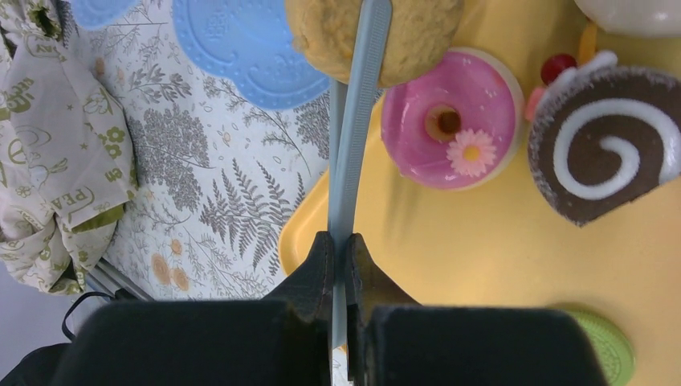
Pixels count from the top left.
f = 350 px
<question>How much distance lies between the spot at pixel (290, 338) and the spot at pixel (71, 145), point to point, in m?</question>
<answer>That's roughly 0.416 metres.</answer>
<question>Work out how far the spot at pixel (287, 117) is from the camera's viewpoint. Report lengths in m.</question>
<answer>It's about 0.253 metres away.</answer>
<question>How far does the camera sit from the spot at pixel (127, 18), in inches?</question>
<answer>Around 13.3 inches.</answer>
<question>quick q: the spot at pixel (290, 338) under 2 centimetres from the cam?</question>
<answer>nope</answer>
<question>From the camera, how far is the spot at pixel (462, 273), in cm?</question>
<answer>Roughly 20.3 centimetres from the viewpoint.</answer>
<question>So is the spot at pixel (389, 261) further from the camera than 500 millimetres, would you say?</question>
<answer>nope</answer>
